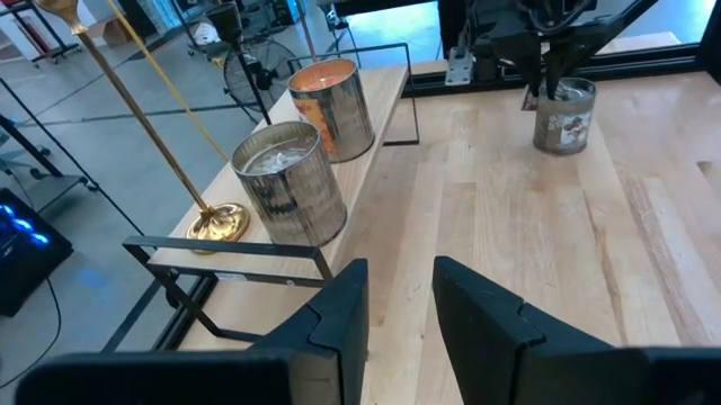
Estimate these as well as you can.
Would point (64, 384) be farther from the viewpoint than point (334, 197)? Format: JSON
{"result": false}

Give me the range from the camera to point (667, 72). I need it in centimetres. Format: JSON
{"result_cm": 63.8}

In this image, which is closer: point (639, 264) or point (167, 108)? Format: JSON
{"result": "point (639, 264)"}

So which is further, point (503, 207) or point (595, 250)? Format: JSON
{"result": "point (503, 207)"}

